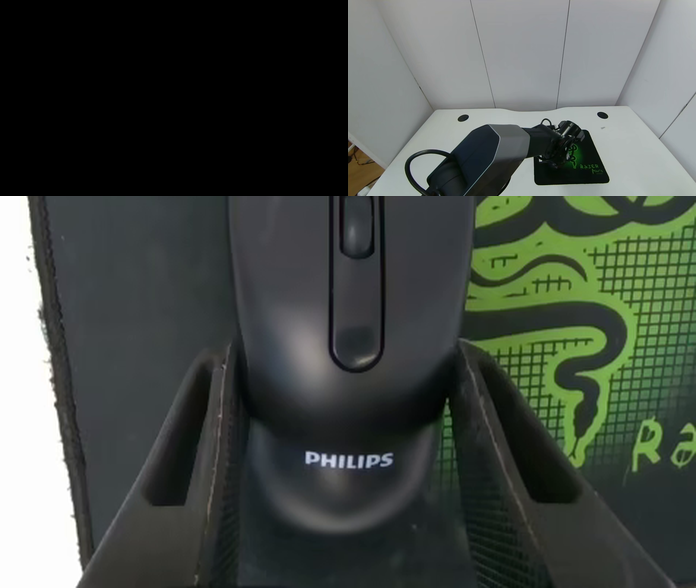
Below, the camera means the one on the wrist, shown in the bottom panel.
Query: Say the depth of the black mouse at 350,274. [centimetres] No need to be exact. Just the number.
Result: 10
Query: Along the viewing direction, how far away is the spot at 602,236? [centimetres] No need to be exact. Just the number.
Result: 15
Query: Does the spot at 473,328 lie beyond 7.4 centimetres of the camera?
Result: yes
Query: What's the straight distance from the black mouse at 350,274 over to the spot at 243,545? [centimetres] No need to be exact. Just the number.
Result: 10
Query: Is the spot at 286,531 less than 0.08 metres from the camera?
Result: no
